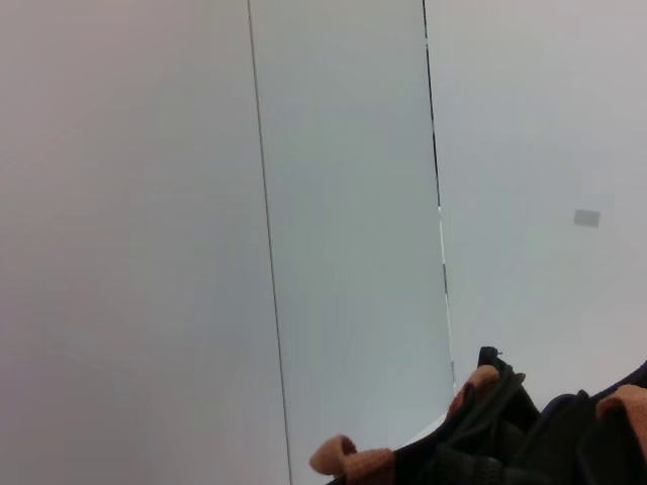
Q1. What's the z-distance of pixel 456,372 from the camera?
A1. 91.2 cm

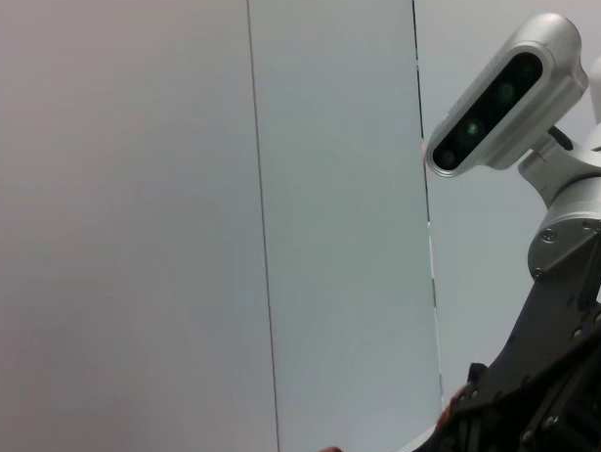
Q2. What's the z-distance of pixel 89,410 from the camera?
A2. 42.5 cm

